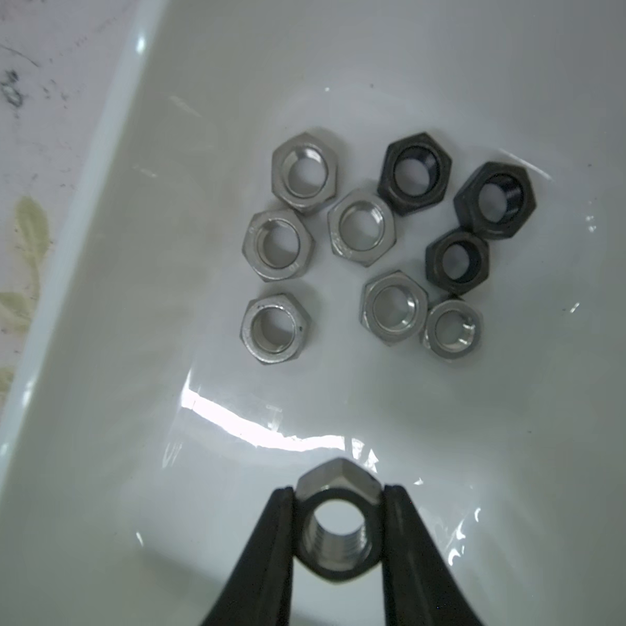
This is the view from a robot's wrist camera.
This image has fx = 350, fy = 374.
Hooking the white tray at (159, 477) and towing it leftward across the picture would take it which way, away from the centre or toward the centre?
=> away from the centre
If this photo were rotated 180 degrees, would the silver nut at (302, 146) end up to the left or right of the black nut at (420, 148)?
=> right
Would you need to add to the black nut at (420, 148)'s x-coordinate to reach the centre's x?
=> no
Which way should the camera pan to bring the white tray at (159, 477) to the centre of the view, left or right?
=> left
